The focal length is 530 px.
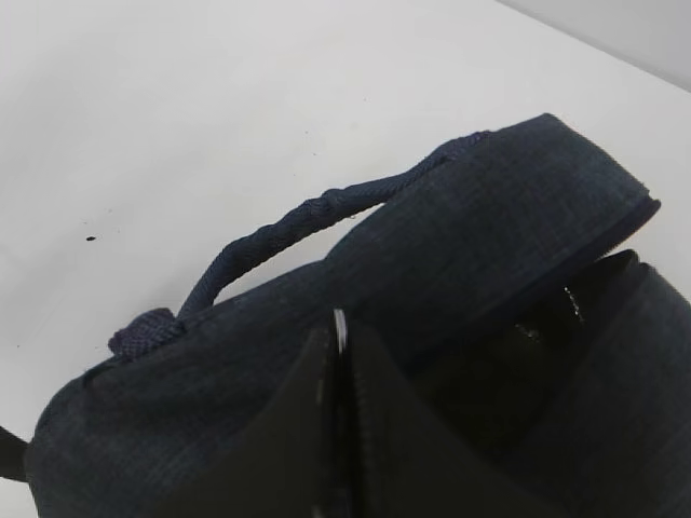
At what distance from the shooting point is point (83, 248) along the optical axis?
39.7cm

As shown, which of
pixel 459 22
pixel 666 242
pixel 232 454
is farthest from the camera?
pixel 459 22

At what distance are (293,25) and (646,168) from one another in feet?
1.05

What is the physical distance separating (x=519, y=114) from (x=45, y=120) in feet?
1.31

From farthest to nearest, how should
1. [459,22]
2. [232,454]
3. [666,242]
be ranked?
[459,22] > [666,242] > [232,454]

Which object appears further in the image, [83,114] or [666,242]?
[83,114]

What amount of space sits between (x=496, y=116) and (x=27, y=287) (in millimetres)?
367

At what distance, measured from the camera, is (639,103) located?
0.39m

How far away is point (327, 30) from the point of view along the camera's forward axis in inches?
18.93

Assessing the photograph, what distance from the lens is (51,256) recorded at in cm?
39.6

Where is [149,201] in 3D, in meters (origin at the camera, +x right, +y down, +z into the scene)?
(-0.154, -0.030, 0.412)

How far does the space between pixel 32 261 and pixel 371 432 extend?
1.303 ft

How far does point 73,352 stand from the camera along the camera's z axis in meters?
0.35

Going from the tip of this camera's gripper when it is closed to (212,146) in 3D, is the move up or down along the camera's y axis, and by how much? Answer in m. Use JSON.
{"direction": "up", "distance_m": 0.101}

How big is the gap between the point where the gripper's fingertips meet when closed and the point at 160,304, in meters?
0.28

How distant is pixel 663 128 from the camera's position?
0.38 m

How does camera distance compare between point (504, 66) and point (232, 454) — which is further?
point (504, 66)

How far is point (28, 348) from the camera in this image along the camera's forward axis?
1.183ft

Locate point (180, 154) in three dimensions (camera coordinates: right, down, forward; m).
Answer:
(-0.136, -0.069, 0.432)

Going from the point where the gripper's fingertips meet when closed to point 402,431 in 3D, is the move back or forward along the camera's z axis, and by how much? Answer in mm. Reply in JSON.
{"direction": "back", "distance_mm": 44}

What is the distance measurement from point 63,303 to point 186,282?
3.46 inches

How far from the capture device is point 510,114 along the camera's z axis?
0.40 m

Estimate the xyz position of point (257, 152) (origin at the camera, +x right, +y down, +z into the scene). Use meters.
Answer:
(-0.072, -0.069, 0.423)

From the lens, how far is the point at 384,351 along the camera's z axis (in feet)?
0.33

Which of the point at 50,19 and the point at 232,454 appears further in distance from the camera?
the point at 50,19

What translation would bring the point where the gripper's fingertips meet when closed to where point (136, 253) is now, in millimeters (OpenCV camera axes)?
(-153, -15, 268)

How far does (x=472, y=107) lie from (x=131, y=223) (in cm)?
27.6
